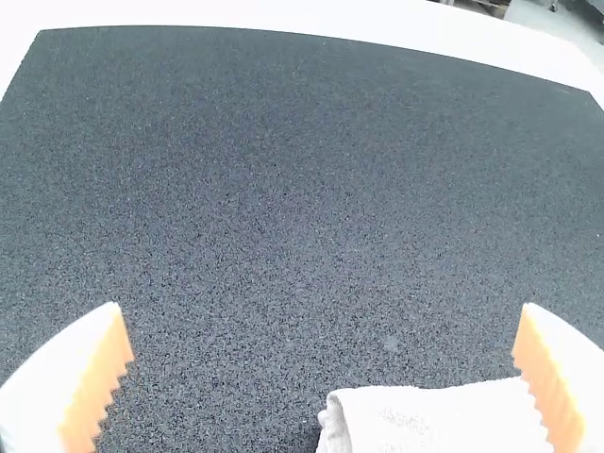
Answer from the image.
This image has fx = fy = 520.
1. What's the camera's distance to the white towel at pixel (415, 419), in centimetres? Format: JSON
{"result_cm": 31.5}
2. What is the depth value of the spot at pixel (571, 147), in centimetres? Format: JSON
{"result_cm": 69.7}
3. The dark mat at pixel (282, 188) vs the spot at pixel (344, 349): how much deeper into the scene is the first, in centimetres? Format: JSON
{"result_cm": 9.3}
